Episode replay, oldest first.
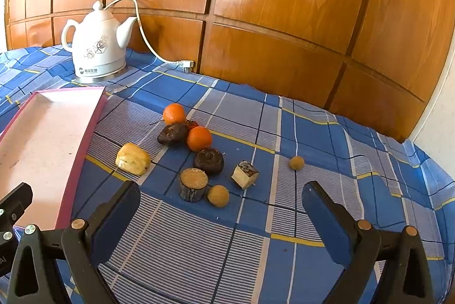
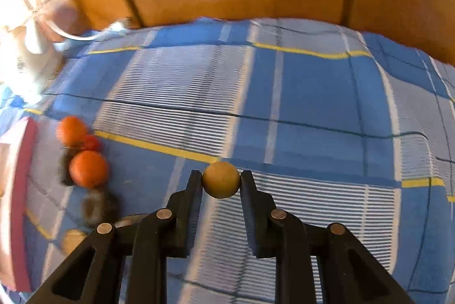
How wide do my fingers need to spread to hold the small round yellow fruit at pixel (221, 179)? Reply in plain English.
About 21 millimeters across.
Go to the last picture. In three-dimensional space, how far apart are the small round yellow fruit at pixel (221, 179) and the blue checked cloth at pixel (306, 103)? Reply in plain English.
Roughly 126 millimeters in a straight line.
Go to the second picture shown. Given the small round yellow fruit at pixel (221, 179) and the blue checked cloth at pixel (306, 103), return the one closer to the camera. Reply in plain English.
It's the small round yellow fruit.
